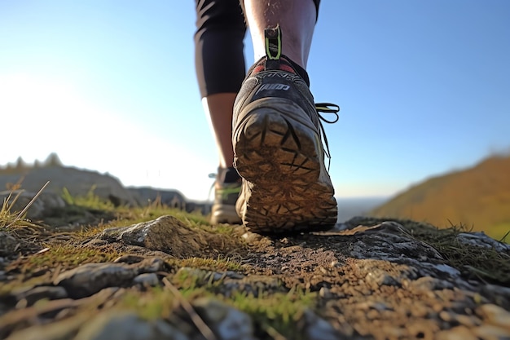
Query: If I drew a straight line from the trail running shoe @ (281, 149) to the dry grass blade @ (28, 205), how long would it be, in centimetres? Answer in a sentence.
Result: From the trail running shoe @ (281, 149) to the dry grass blade @ (28, 205) it is 33 centimetres.
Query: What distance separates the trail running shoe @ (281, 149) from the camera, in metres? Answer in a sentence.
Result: The distance between the lens and the trail running shoe @ (281, 149) is 0.52 metres.
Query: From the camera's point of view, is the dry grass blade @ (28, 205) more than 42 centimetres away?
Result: yep
